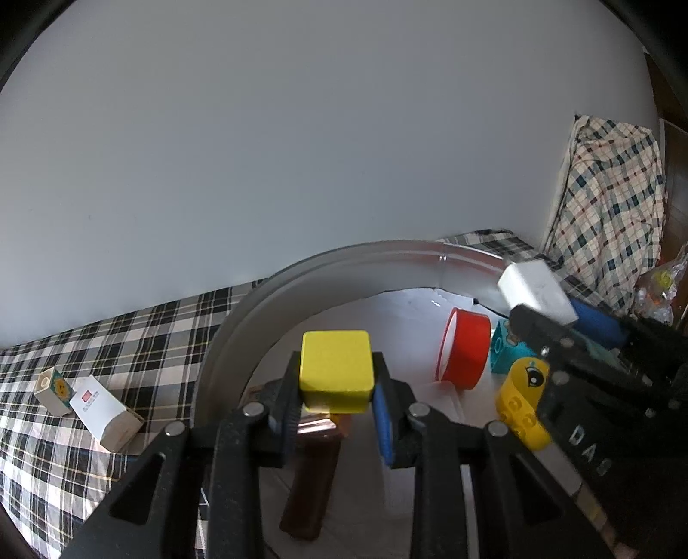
If the robot turns its camera a little to the left, does the red tape roll move toward the middle of the view?
no
If the goal is to get the red tape roll nearer the photo's vertical midline, should I tap its left or right side?
right
